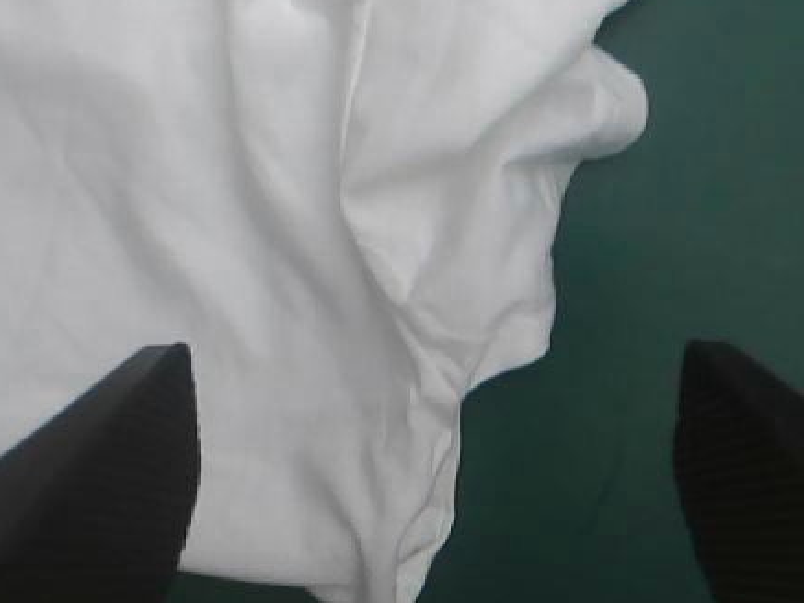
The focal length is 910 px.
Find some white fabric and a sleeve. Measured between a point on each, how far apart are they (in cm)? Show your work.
White fabric: at (214, 59), depth ~ 29.5 cm
Sleeve: at (484, 91), depth ~ 29.5 cm
Gap across the image ~ 8.8 cm
Depth gap = 29.5 - 29.5 = 0.0 cm
Straight-line distance = sqrt(gap across the image**2 + depth gap**2) = sqrt(8.8**2 + 0.0**2) = 8.8 cm
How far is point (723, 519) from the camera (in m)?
0.105
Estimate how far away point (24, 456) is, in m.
0.089
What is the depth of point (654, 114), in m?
0.296
